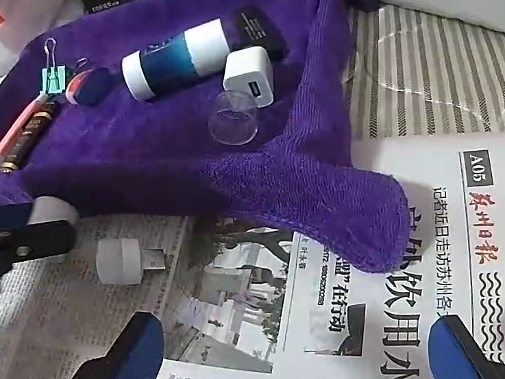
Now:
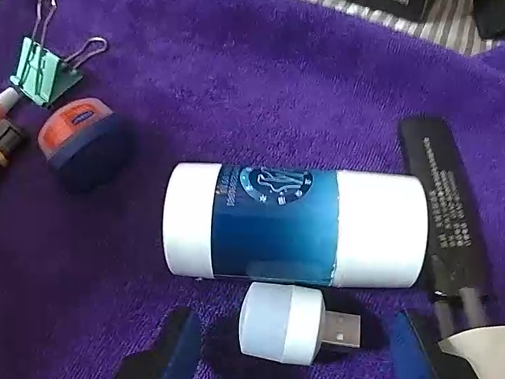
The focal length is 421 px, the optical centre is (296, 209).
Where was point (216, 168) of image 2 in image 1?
[141, 48]
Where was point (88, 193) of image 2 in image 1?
[96, 104]
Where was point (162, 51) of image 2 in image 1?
[116, 46]
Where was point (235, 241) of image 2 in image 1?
[152, 63]
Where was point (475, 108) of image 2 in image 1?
out of view
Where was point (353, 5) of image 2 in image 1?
out of view
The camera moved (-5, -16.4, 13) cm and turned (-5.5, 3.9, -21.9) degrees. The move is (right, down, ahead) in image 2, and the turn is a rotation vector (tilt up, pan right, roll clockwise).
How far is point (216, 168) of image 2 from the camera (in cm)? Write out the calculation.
In image 1: (141, 48)
Lens distortion: too large to triangulate
Depth ≈ 12.2 cm
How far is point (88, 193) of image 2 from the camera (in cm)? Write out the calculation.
In image 1: (96, 104)
Lens distortion: too large to triangulate
Depth ≈ 15.4 cm
